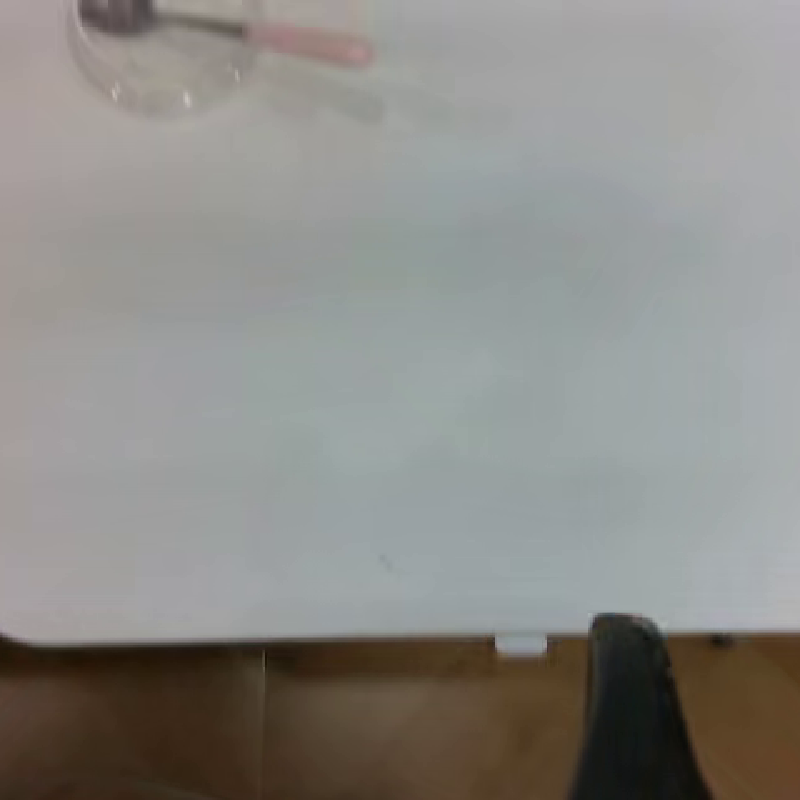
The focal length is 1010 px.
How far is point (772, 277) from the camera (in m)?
0.455
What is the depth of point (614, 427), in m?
0.438
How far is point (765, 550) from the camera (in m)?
0.429
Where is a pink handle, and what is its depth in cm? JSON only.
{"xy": [312, 42], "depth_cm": 46.9}
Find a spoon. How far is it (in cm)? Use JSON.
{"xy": [357, 49], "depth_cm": 46.9}
